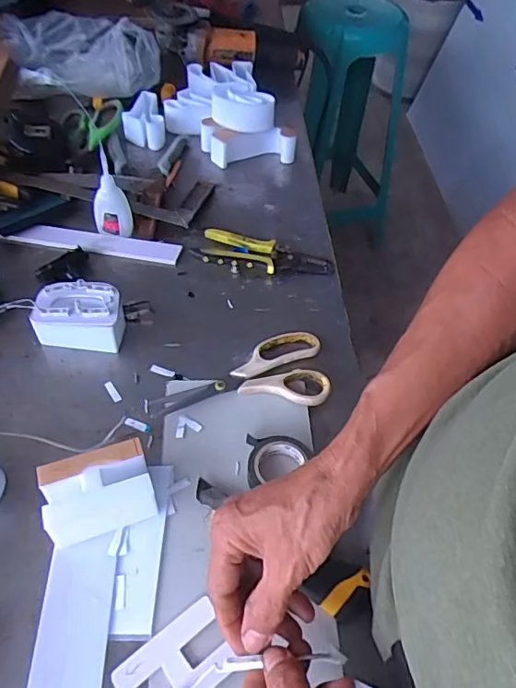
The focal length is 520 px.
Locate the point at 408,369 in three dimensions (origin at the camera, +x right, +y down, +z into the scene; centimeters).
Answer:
(10.1, 1.7, 34.8)

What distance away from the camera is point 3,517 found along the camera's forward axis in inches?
17.10

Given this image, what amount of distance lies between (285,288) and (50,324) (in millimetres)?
265

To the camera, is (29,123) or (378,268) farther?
(378,268)

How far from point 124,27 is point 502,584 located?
851 millimetres

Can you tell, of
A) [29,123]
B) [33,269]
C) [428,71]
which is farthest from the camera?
[428,71]

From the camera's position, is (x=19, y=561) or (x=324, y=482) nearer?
(x=324, y=482)

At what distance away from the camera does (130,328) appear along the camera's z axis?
1.868 ft

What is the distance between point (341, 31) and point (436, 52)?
136.6 cm

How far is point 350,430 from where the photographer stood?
340 millimetres

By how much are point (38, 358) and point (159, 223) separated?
0.763ft

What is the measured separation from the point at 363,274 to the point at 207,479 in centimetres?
136.4

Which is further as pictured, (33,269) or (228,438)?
(33,269)

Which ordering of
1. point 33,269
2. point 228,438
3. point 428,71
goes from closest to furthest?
1. point 228,438
2. point 33,269
3. point 428,71

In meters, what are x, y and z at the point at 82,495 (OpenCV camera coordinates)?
(-0.135, 0.117, 0.401)

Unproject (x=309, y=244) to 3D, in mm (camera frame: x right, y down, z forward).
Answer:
(65, -126, 661)

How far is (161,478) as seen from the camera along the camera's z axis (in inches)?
17.95

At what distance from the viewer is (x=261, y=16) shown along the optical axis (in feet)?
3.476

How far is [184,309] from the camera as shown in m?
0.593

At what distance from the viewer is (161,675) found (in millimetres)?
365

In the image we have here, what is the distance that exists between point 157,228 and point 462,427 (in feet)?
1.568

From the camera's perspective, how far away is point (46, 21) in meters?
0.808

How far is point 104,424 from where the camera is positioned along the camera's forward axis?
491 millimetres
